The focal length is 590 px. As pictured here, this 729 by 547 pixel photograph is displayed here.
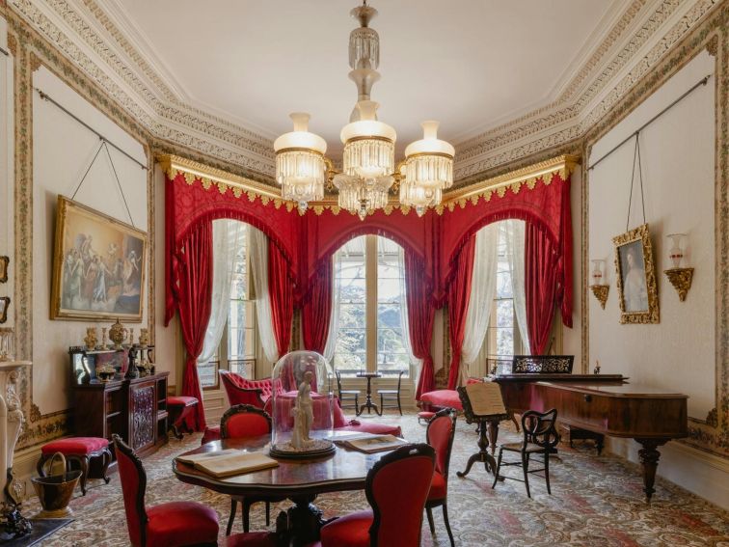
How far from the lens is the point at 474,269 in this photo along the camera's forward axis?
941 centimetres

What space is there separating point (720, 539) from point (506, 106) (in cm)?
559

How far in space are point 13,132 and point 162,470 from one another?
3384mm

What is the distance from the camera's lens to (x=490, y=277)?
9195 mm

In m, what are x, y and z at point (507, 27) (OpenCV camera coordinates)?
(1.40, -2.41, 5.79)

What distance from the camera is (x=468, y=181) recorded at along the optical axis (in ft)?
30.9

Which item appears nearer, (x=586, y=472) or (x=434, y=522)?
(x=434, y=522)

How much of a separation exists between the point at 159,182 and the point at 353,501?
4896mm

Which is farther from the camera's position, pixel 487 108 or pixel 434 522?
pixel 487 108

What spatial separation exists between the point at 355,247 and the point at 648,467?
6.40 meters

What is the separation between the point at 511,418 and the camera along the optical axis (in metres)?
6.50

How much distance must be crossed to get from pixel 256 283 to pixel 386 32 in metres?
4.78

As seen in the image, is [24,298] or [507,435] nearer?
[24,298]

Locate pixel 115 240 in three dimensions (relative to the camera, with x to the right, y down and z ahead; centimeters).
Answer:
(-268, -35, 634)

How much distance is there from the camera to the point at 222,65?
21.6 feet

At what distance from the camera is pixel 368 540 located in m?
2.84

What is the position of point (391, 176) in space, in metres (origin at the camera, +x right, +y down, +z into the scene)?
(0.22, -0.82, 4.94)

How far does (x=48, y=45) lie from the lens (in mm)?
5188

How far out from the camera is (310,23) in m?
5.66

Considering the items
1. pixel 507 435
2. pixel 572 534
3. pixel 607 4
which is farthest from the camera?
pixel 507 435

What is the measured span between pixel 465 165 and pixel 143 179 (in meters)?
4.92

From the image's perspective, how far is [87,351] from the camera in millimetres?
5645

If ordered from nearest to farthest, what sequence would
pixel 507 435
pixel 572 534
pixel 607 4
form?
pixel 572 534 → pixel 607 4 → pixel 507 435
